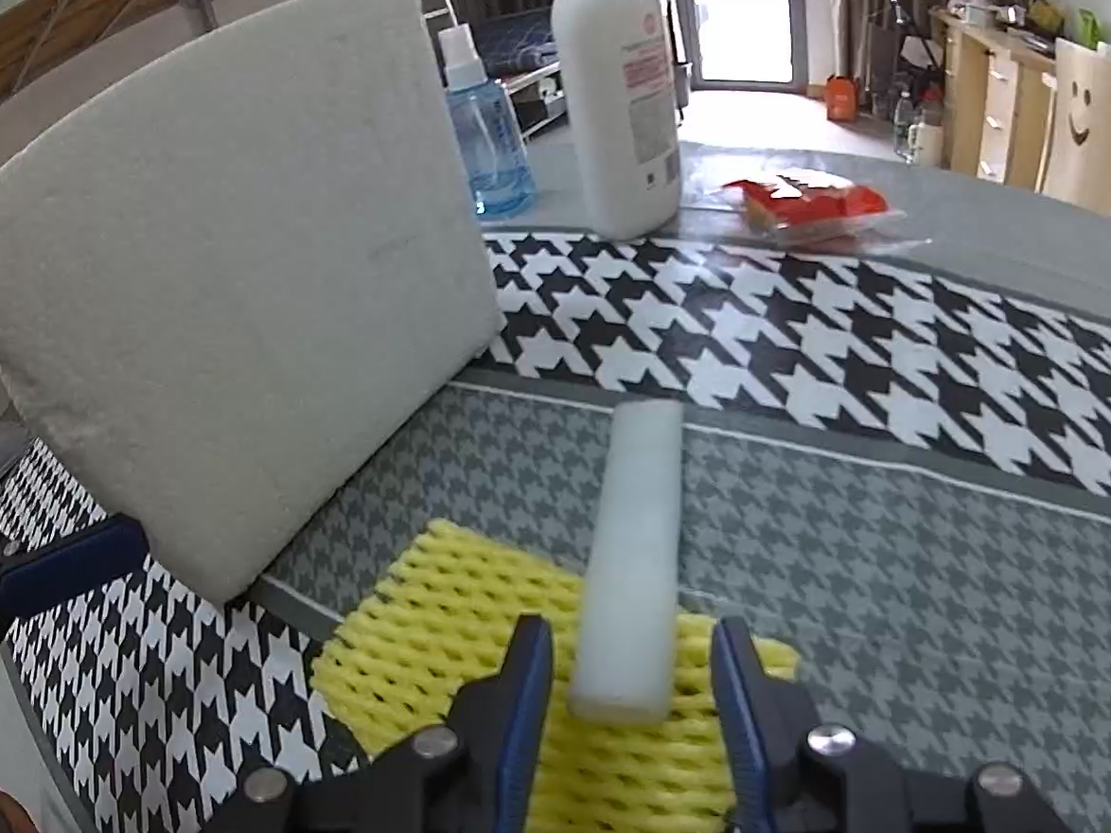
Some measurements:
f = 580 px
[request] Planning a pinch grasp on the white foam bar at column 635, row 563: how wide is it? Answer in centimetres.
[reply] approximately 2.3 centimetres
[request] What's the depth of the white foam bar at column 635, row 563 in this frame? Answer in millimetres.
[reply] approximately 142 millimetres
